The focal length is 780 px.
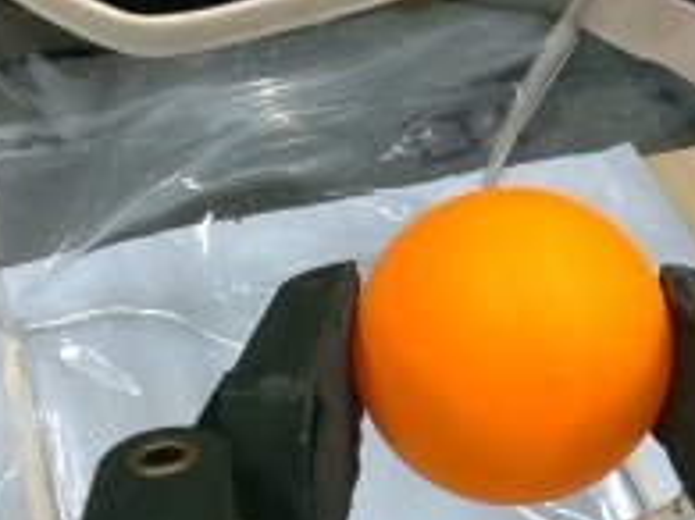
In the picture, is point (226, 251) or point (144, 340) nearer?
point (144, 340)

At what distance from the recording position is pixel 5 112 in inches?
9.70

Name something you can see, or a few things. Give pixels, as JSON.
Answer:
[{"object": "small orange ball", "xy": [511, 343]}]

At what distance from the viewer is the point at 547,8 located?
26.3 centimetres

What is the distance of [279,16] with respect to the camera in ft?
0.614

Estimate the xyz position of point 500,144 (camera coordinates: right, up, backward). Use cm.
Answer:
(7.1, 5.3, -34.9)

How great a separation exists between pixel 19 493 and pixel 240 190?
0.148 m

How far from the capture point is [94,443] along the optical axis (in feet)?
1.088

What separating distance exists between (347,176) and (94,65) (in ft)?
0.462

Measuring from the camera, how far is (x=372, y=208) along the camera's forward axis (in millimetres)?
409

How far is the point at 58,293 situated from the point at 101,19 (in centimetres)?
21.3

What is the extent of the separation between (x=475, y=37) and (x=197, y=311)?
0.183 m

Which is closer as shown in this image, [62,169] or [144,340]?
[62,169]

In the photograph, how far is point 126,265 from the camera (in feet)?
1.235

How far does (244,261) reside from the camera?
383mm

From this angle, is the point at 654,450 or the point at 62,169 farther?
the point at 654,450

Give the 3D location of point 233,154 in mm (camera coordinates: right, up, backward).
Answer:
(-39, 37, -280)

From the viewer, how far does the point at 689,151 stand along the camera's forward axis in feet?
1.599
